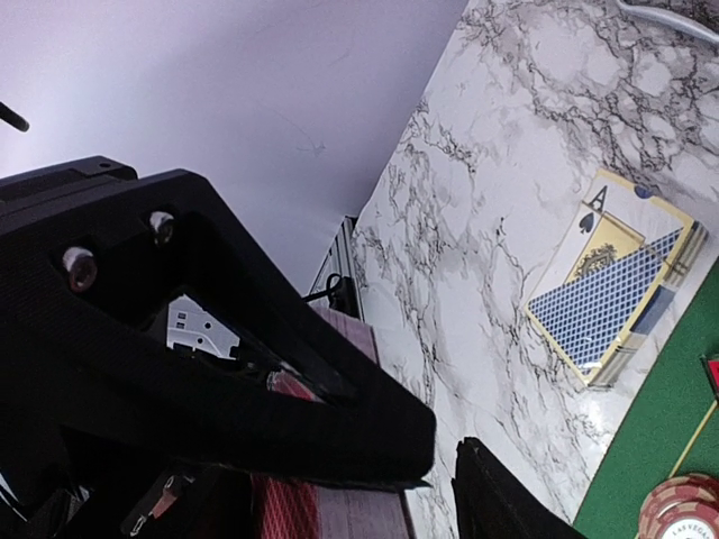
Operator: How far back from the lens is pixel column 625, row 512? (in centimeters) Answer in JSON.
Robot: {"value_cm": 12}
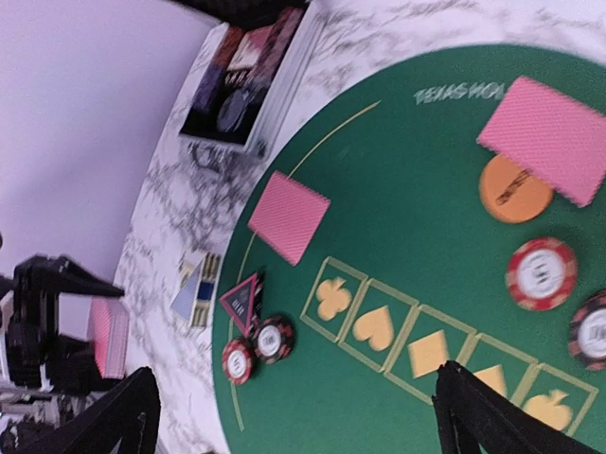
Operator: How far back from the lens is pixel column 85, row 288? (in centimeters) Answer in JSON.
Robot: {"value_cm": 24}
